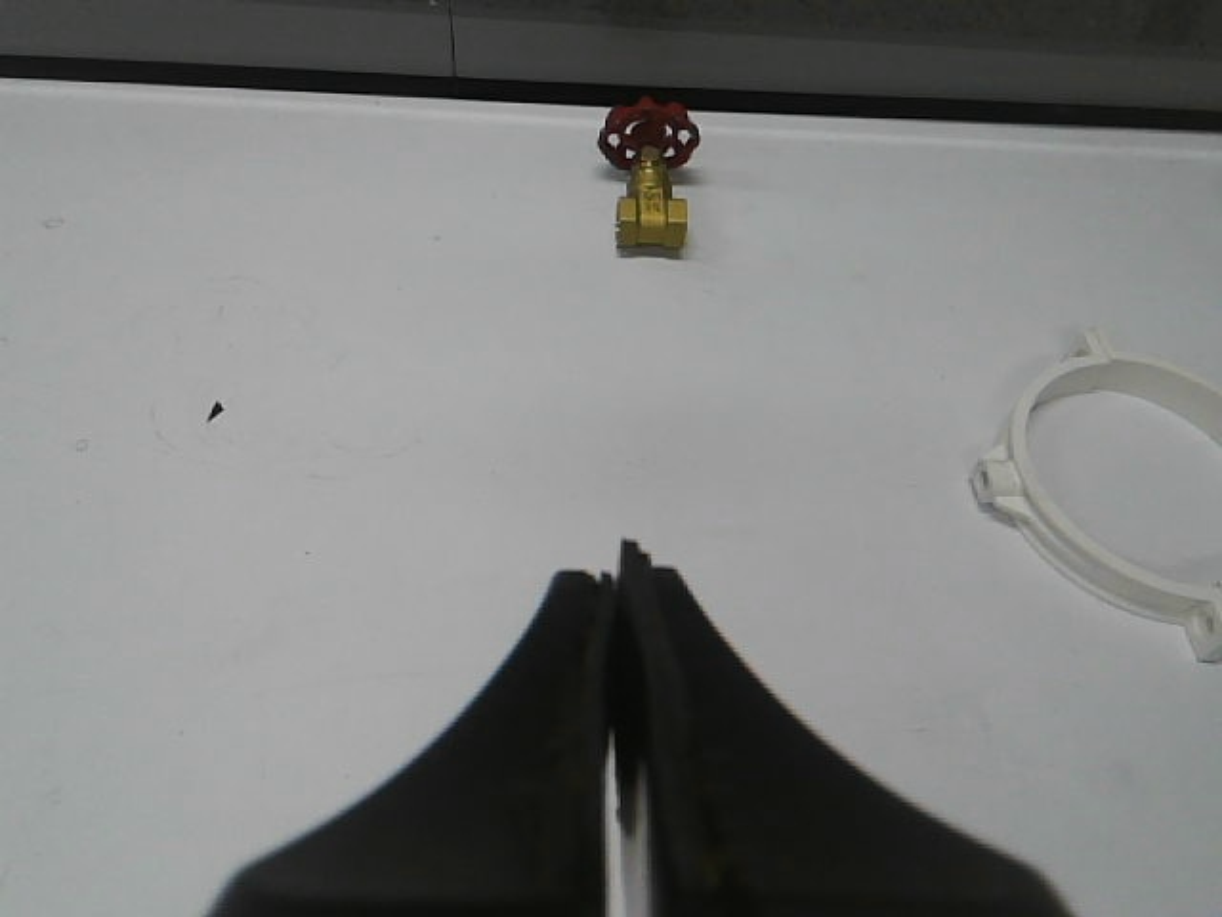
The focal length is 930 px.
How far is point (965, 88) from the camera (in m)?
0.556
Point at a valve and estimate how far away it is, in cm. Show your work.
Location: (646, 138)
Edges: (649, 98), (649, 245)
Size in pixels = 245 − 98 = 147 px
Actual size ≈ 7.3 cm
Distance = focal length × actual size / size in pixels = 930 × 7.3 / 147 = 46.2 cm
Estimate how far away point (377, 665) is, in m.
0.334
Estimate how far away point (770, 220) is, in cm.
49.7
